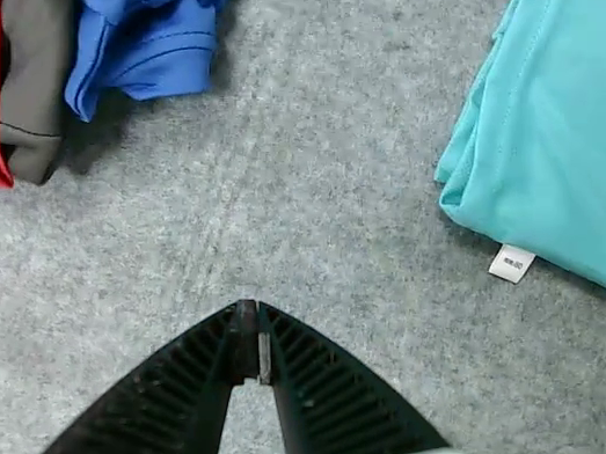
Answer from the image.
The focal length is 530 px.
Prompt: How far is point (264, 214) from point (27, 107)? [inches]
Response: ~4.1 inches

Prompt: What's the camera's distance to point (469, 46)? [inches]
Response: ~9.2 inches

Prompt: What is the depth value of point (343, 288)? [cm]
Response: ~23.6 centimetres

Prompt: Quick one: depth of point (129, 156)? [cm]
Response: ~23.3 centimetres

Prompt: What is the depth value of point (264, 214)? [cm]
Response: ~23.4 centimetres

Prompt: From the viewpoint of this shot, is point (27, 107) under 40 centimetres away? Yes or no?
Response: Yes

